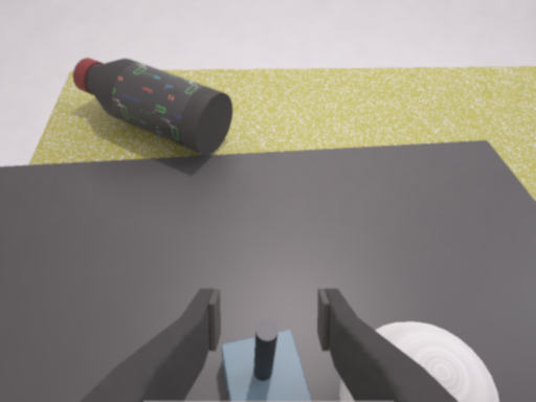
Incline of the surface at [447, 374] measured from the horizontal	6 deg
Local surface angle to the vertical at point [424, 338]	63 deg
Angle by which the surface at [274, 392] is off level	0 deg
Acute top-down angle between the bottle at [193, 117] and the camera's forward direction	64 deg
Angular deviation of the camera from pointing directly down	43 deg
